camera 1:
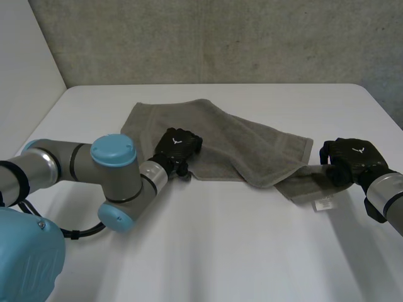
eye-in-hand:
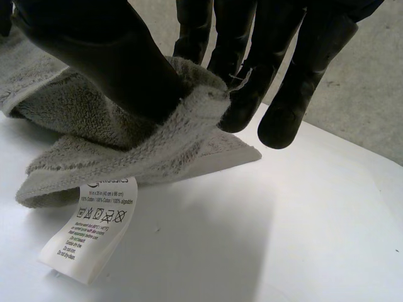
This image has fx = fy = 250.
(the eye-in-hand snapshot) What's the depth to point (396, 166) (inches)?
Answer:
21.6 inches
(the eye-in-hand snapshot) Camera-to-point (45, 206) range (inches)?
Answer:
6.0 inches
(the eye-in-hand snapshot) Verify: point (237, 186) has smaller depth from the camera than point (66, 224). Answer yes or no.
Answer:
no
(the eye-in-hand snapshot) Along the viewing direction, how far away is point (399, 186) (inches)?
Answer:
17.0 inches
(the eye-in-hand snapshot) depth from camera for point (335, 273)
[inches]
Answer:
7.4 inches
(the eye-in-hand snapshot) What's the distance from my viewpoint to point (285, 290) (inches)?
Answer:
6.3 inches
